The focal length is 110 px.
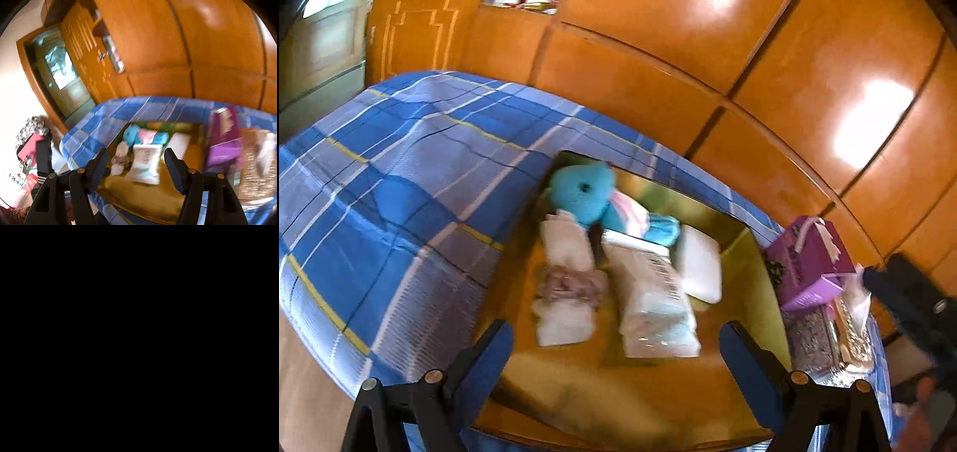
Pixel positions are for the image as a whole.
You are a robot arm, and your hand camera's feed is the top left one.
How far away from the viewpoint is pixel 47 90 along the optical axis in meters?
2.193

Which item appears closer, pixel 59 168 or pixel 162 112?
pixel 162 112

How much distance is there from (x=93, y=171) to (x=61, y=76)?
11.769 feet

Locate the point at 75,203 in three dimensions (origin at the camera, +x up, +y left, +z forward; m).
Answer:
(-0.048, 0.035, 0.040)

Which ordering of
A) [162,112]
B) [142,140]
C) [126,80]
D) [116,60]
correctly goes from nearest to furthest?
1. [142,140]
2. [162,112]
3. [126,80]
4. [116,60]

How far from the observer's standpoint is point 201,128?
10.26 inches

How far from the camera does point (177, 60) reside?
1.285 ft

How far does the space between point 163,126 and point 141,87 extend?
36.2 cm

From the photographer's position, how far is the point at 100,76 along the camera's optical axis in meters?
1.341

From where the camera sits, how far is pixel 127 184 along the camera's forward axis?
0.847ft

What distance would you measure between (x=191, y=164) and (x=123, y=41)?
0.628 m

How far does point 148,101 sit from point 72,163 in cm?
50.8

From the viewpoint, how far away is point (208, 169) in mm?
188

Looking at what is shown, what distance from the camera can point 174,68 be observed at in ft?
1.410

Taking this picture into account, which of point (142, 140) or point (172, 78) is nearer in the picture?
point (142, 140)

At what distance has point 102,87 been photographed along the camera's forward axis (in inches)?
58.03

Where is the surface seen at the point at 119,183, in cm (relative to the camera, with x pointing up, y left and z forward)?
(-17.9, 4.7, 26.7)
